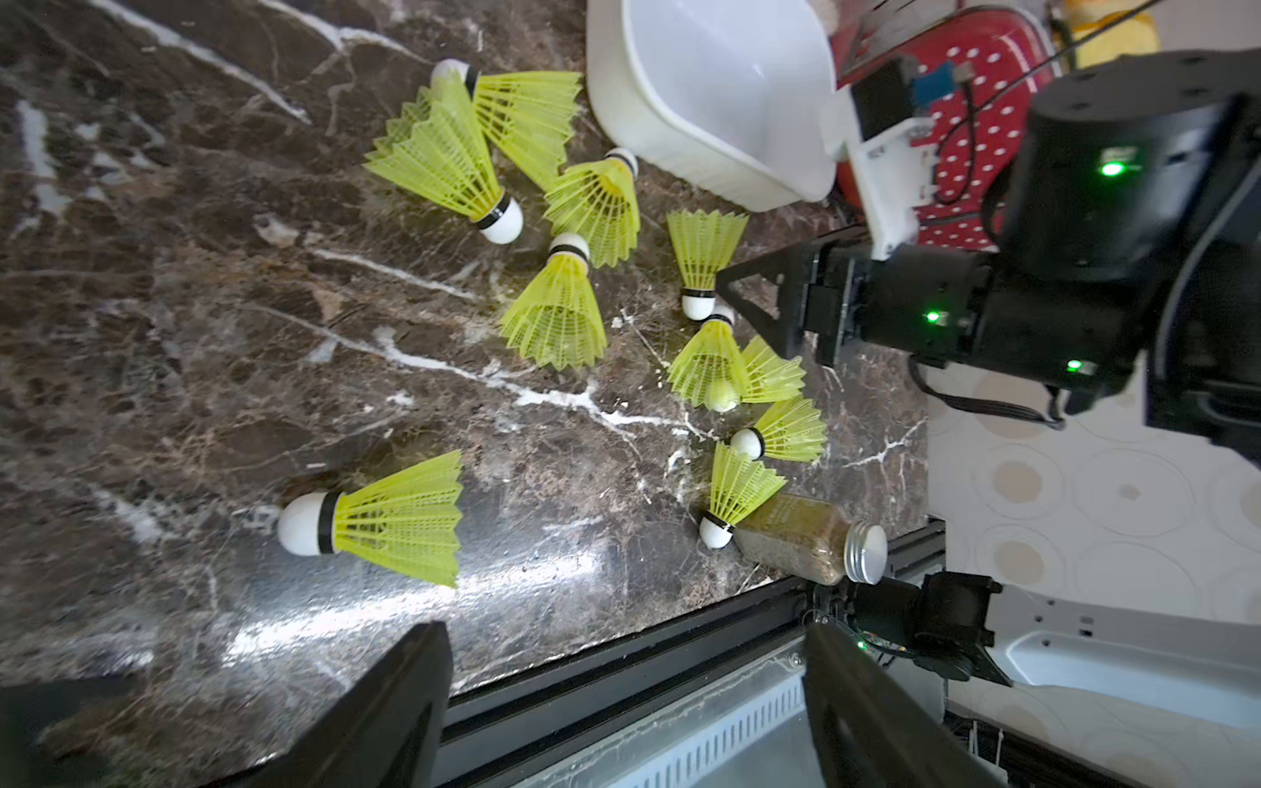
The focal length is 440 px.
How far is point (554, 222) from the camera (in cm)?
29.6
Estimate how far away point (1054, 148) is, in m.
0.159
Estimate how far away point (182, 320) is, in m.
0.190
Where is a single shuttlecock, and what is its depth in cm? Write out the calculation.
Pixel: (395, 519)
Opposite edges: (284, 509), (459, 519)
Span in the image = sqrt((459 - 284)^2 + (519 - 509)^2) = 175 px
True span ≈ 7.8 cm
Depth = focal length * true span / span in the image = 440 * 7.8 / 175 = 19.6 cm
